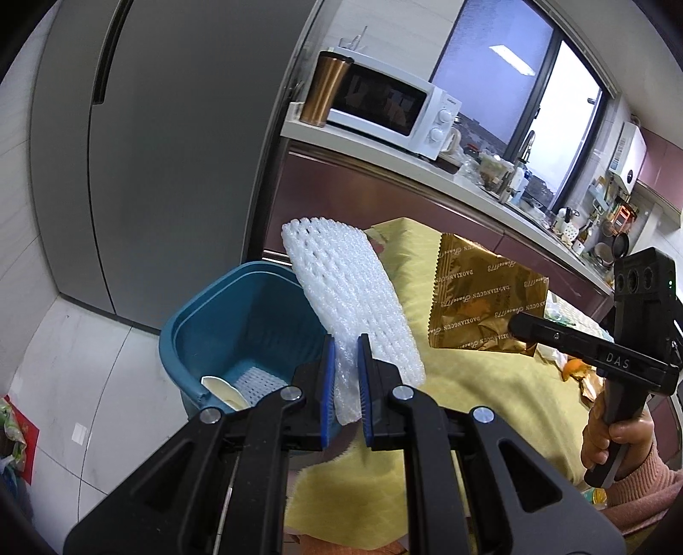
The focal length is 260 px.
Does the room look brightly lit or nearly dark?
Brightly lit
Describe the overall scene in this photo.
A black gripper holds a piece of white bubble wrap over a teal bin in a kitchen. A second handheld gripper on the right holds a shiny gold packet above a table with a yellow cloth. Behind them are a tall grey fridge and a counter with a microwave beneath a window.
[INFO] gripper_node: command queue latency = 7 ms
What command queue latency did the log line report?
The log line reported a command queue latency of 7 ms.
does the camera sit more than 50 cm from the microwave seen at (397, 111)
Yes
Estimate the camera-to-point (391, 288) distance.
About 17.1 cm.
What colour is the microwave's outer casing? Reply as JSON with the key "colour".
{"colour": "white"}
